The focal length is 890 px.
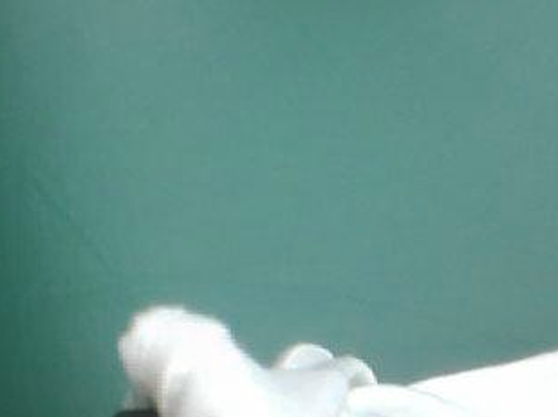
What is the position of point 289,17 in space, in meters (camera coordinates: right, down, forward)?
(0.004, -0.088, 0.417)

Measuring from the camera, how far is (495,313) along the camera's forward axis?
1.234ft

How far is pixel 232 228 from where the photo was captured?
37.4cm

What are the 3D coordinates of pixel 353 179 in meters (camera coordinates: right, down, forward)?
(0.031, -0.012, 0.390)

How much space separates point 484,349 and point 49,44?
0.228 meters

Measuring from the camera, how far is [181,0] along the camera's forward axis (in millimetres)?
413

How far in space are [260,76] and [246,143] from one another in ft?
0.111

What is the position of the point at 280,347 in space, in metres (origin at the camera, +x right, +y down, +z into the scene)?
(0.001, 0.056, 0.358)

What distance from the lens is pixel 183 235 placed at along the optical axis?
37.0 centimetres

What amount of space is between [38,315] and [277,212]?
108 mm

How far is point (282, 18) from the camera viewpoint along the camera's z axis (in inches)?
16.39

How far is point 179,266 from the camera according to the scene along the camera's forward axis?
1.197 feet

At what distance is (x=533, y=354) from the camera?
37.0cm

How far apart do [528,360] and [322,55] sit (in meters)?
0.159

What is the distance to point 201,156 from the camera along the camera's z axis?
1.263 ft

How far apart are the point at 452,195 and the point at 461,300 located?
0.153ft

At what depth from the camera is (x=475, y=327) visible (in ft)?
1.221

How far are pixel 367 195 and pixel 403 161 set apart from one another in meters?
0.024
